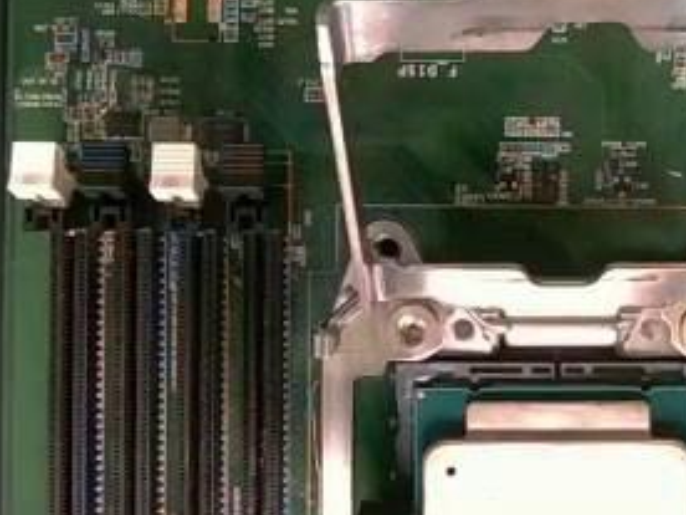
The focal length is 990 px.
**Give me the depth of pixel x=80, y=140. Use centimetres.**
16.8 centimetres

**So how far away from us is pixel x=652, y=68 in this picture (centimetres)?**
15.3 centimetres

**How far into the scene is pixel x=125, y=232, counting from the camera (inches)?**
6.3 inches

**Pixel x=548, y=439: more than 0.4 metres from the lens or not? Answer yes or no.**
no

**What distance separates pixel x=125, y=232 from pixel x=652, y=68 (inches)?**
3.4 inches

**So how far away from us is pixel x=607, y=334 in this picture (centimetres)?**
15.3 centimetres

